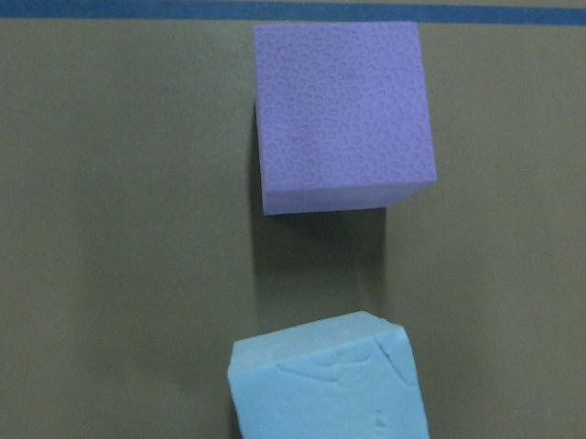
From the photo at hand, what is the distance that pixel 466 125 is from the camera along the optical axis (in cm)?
21.4

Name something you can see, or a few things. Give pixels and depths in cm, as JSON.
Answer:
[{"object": "blue block", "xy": [325, 383], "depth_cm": 13.8}, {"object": "purple block", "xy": [341, 115], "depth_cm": 14.6}]

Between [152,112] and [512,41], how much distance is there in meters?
0.188

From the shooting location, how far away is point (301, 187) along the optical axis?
14.3 centimetres

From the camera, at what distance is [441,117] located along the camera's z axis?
0.213m

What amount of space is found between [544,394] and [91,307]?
0.712ft

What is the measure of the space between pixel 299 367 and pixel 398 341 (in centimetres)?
3.4

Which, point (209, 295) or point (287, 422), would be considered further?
point (209, 295)

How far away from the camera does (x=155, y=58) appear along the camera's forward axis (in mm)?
202

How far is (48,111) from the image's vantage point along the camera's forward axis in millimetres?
195

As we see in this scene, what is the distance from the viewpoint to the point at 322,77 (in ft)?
0.483

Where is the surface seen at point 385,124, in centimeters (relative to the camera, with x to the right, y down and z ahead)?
(3.2, -3.3, 14.7)

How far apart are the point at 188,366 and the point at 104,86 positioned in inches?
5.33

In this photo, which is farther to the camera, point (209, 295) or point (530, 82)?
point (530, 82)

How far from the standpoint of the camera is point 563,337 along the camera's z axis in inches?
8.17

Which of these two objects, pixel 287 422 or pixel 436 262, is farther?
pixel 436 262

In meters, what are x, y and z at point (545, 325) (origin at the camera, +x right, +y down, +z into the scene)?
(0.124, 0.053, 0.207)

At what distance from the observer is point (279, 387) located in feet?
0.449
